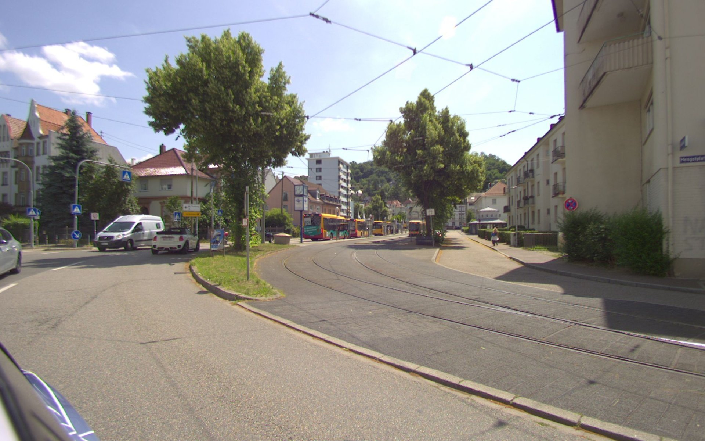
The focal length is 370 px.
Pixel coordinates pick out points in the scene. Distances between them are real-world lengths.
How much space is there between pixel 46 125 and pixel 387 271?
61.5 meters

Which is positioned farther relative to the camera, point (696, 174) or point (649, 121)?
point (649, 121)

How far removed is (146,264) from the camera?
13423 millimetres

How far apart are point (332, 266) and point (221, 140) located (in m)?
9.69

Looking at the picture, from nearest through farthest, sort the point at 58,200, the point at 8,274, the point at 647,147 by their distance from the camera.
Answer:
the point at 8,274, the point at 647,147, the point at 58,200

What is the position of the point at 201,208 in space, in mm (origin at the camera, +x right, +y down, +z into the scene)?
(-16516, -1193, 41590)

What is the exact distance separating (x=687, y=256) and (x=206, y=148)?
23.6 m

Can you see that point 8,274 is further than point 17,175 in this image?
No

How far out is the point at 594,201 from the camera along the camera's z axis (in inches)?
647

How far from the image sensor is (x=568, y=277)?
12.1 metres

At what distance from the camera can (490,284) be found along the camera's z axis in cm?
979

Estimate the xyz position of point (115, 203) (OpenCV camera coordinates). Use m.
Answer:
(-22.70, -1.52, 35.88)

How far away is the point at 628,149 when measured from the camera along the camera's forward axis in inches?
623

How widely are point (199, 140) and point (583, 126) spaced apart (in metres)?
20.1

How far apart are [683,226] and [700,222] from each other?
1.25 ft

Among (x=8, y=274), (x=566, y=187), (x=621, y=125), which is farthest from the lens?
(x=566, y=187)

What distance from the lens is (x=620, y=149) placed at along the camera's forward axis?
1595 cm

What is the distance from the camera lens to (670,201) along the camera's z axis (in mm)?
11111

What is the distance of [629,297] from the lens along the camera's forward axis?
7.95 metres

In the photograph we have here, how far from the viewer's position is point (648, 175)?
46.4ft

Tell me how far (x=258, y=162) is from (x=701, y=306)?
74.4ft

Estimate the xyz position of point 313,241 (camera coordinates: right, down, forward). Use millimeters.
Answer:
(-3525, 2244, 38101)

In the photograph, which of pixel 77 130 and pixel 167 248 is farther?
pixel 77 130
